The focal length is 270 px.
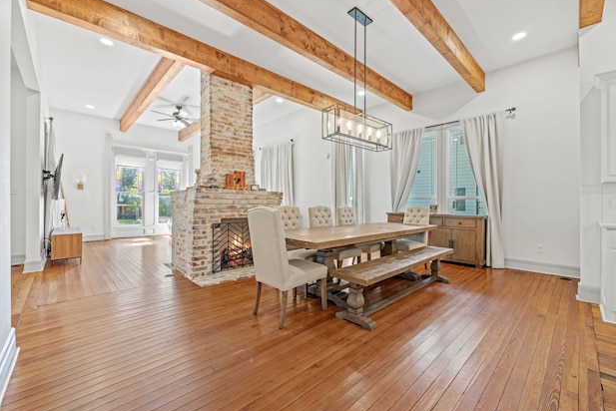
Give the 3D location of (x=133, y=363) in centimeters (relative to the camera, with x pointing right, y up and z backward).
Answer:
(-115, -105, -178)

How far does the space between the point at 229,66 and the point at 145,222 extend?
6.15 meters

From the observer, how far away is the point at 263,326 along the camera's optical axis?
2.28 meters

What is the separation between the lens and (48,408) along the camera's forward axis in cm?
139

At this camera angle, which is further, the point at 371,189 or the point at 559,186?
the point at 371,189

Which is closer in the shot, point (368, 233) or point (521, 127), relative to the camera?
point (368, 233)

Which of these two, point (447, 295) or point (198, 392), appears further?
point (447, 295)

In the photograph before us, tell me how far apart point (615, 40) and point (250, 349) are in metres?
4.44

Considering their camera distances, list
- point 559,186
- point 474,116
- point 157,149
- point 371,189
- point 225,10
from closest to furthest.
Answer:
1. point 225,10
2. point 559,186
3. point 474,116
4. point 371,189
5. point 157,149

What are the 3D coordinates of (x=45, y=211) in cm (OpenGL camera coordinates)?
(-439, -11, -453)

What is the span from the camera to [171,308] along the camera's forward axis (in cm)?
268

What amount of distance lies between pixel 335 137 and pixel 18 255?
5.16 m

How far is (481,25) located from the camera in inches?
127

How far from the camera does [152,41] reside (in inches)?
127

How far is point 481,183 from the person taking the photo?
4.36 m

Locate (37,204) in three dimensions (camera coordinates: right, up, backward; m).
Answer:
(-3.86, 0.02, -3.87)

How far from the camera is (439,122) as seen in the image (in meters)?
4.95

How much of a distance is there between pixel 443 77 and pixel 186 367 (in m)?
5.33

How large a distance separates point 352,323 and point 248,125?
3.45 metres

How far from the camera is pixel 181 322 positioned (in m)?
2.37

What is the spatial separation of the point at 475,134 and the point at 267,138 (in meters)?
5.54

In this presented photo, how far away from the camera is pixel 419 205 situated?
5.30 metres

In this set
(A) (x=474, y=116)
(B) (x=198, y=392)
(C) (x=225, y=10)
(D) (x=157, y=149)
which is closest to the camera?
(B) (x=198, y=392)
